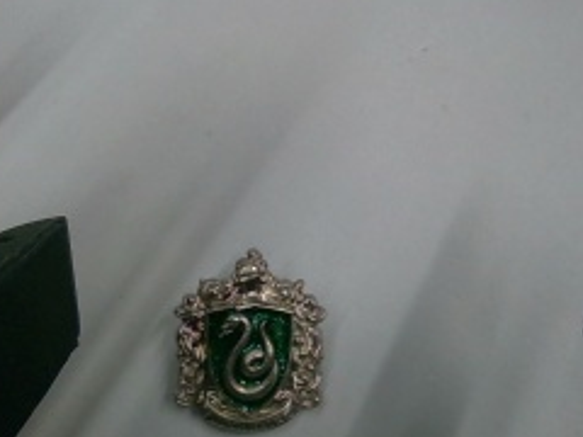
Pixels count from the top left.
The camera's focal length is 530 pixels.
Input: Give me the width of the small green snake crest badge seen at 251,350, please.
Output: My estimate is 32mm.
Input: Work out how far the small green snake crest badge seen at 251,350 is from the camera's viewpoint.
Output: Its depth is about 118mm.
